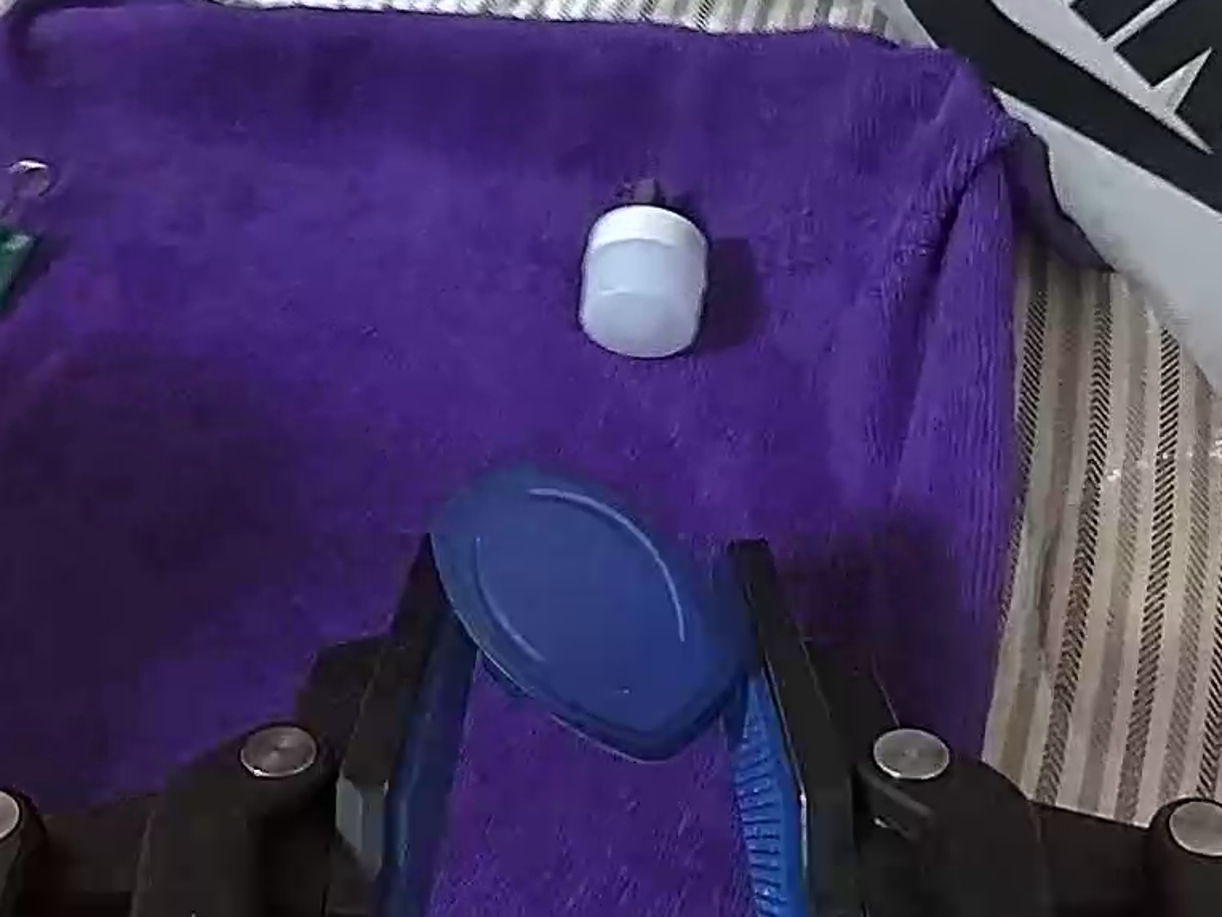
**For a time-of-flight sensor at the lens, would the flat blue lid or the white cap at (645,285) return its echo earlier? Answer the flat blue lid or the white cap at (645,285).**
the flat blue lid

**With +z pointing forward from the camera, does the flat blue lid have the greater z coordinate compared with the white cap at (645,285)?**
no

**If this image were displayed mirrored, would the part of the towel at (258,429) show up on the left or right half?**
right

